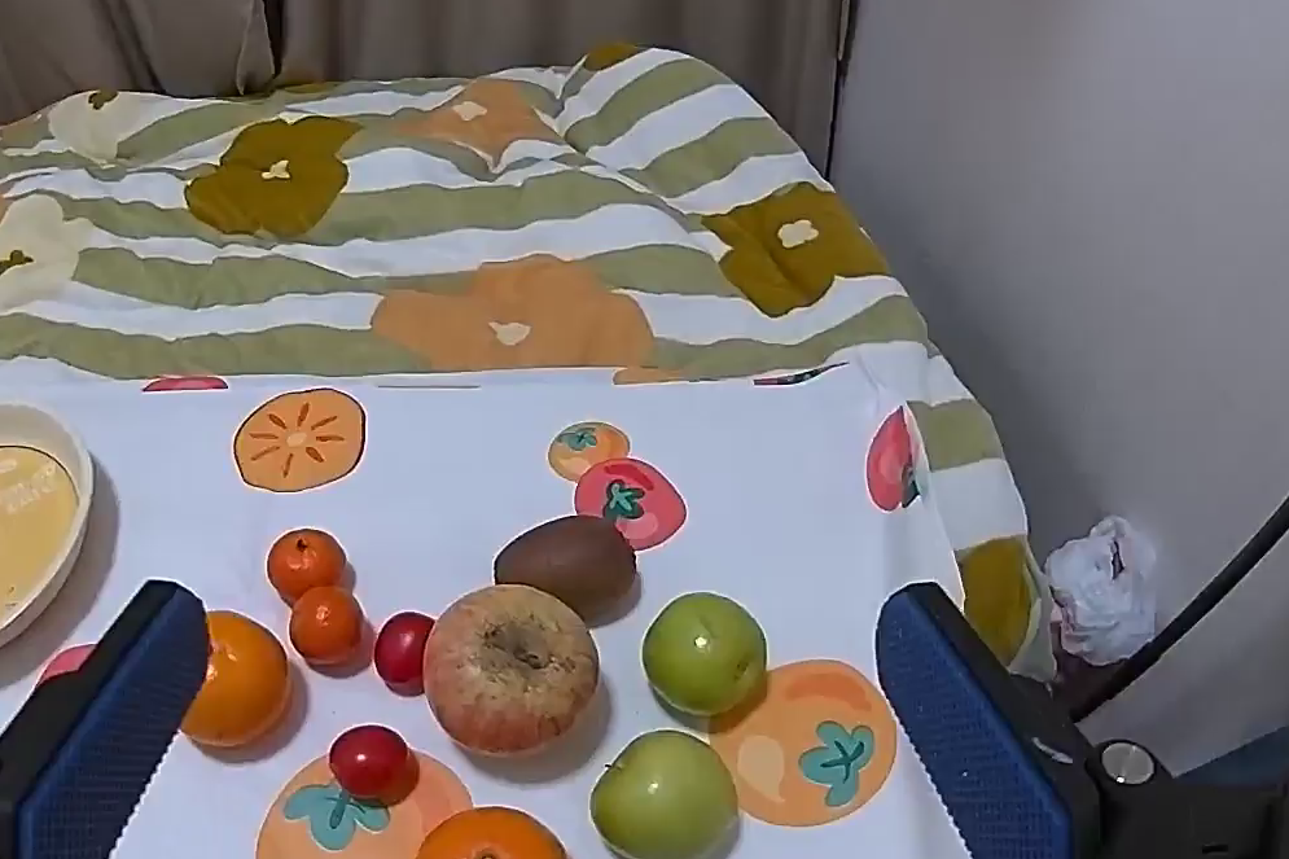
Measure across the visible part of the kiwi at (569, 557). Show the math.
Actual size ≈ 5.8 cm
Opposite edges: (520, 536), (634, 586)
Size in pixels = sqrt((634 - 520)^2 + (586 - 536)^2) = 124 px
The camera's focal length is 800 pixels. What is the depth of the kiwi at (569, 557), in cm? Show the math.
Distance = focal length * actual size / size in pixels = 800 * 5.8 / 124 = 37.4 cm
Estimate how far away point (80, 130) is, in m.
1.22
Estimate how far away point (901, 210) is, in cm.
120.4
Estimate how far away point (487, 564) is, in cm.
39.5
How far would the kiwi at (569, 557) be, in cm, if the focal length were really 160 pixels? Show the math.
Distance = focal length * actual size / size in pixels = 160 * 5.8 / 124 = 7.5 cm
